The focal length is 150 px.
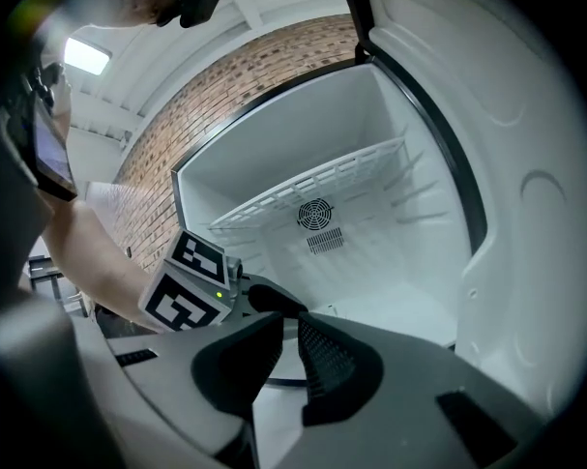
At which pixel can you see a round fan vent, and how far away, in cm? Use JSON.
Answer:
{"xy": [313, 215], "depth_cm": 36.1}

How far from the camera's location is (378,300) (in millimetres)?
315

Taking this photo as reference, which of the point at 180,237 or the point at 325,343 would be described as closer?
the point at 325,343

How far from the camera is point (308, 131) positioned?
0.811 ft

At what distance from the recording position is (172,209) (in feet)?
2.301

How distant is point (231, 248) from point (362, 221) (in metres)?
0.307

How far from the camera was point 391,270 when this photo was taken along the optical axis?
31.0 cm

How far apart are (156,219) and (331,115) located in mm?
1116

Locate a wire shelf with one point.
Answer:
(313,190)

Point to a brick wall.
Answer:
(227, 78)

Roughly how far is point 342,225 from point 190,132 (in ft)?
3.243

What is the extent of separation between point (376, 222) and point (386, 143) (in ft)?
0.650

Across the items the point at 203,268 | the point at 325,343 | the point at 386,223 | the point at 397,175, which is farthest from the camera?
the point at 386,223

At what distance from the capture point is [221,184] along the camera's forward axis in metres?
0.310

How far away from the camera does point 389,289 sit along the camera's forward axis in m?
0.308

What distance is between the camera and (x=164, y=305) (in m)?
0.092

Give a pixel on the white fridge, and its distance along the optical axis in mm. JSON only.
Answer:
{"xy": [372, 273], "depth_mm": 328}

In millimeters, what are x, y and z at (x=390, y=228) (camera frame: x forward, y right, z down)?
(308, 227, -14)

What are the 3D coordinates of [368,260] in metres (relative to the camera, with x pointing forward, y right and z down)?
(0.331, 0.184, 0.063)

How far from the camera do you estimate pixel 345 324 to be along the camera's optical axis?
0.077 metres

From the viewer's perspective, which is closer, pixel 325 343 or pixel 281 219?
pixel 325 343
